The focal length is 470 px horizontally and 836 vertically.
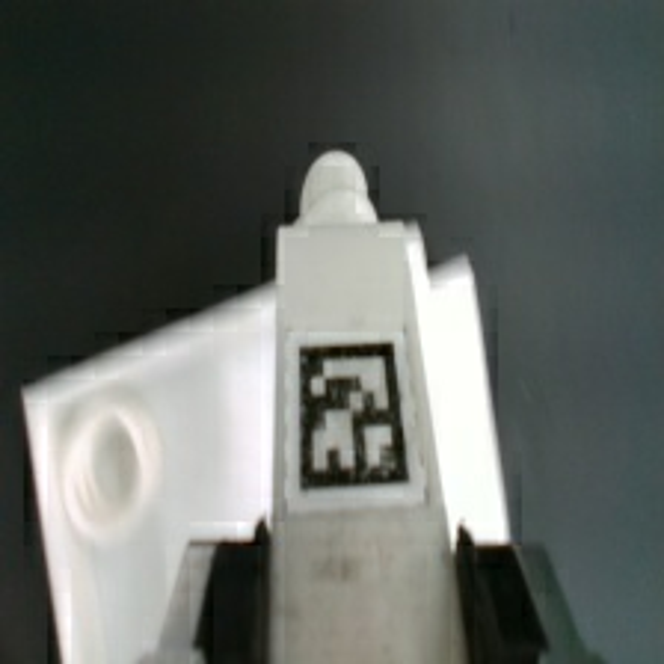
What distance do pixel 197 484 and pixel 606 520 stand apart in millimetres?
213

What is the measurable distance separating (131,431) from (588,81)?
250mm

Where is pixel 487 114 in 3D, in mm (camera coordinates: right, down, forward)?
(77, -61, 240)

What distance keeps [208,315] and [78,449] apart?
0.219 feet

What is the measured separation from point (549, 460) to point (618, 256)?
0.235ft

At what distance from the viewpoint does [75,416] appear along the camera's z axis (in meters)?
0.213

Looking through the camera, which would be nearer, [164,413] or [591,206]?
[164,413]

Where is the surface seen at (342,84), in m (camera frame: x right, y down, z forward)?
(0.003, -0.067, 0.230)

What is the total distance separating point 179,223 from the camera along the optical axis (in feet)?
0.721

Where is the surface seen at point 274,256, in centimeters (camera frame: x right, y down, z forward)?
(-3.0, -1.9, 22.5)

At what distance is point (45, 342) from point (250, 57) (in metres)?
0.119

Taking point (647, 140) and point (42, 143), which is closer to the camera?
point (42, 143)

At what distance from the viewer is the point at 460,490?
0.783 feet

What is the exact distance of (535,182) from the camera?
0.244 m

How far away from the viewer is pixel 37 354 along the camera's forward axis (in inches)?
8.35

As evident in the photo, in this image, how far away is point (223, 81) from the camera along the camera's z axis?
22.3cm

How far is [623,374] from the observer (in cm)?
25.1

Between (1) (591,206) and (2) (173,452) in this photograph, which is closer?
(2) (173,452)

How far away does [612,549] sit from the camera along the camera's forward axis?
252 mm

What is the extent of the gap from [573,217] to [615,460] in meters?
0.077

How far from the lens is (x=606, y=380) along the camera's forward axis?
250mm
